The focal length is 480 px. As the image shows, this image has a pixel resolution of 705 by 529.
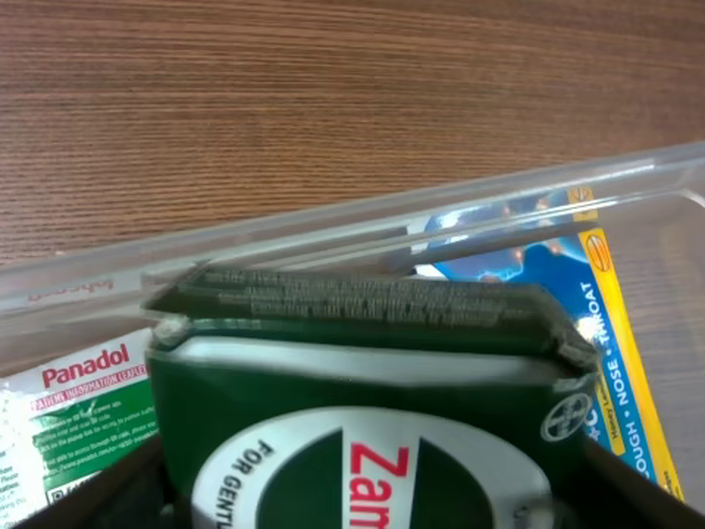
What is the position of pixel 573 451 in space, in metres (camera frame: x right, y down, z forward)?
(0.031, 0.026, 0.064)

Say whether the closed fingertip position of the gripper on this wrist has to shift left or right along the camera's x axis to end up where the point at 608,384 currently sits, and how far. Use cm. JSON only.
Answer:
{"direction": "right", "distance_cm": 8.5}

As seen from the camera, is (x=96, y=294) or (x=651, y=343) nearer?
(x=96, y=294)

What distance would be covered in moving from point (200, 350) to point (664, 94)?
0.274 meters

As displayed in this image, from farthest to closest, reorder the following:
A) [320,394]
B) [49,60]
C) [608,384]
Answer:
[49,60] → [608,384] → [320,394]

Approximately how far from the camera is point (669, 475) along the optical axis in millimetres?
162

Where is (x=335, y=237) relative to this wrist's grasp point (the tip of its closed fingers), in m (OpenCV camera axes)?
(-0.010, -0.045, 0.096)

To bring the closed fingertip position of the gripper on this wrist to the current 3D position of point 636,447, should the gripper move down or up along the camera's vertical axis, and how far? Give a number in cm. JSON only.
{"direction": "down", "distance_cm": 3.0}

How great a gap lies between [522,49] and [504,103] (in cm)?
3.2

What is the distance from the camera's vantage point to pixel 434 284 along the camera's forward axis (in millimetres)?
70

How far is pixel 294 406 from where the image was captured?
62 mm

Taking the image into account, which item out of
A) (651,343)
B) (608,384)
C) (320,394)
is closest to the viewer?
(320,394)

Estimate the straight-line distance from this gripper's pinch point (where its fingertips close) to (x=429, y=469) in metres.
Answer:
0.032

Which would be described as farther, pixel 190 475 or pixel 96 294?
pixel 96 294

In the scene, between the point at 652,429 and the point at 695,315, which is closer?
the point at 652,429

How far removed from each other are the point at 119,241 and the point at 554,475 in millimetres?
161

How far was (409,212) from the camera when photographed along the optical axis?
199 millimetres

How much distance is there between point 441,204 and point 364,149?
0.040 m

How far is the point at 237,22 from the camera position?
199 millimetres

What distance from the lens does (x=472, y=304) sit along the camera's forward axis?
0.065 meters

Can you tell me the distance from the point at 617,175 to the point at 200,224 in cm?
19.3

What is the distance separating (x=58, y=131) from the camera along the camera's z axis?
0.583ft

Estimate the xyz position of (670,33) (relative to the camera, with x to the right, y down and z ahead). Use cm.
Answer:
(17.3, -12.6, 24.8)

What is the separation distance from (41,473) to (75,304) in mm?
58

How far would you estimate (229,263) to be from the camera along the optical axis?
0.182 meters

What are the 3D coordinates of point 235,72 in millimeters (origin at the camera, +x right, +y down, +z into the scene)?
(-47, -78, 195)

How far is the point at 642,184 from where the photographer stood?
22.7 cm
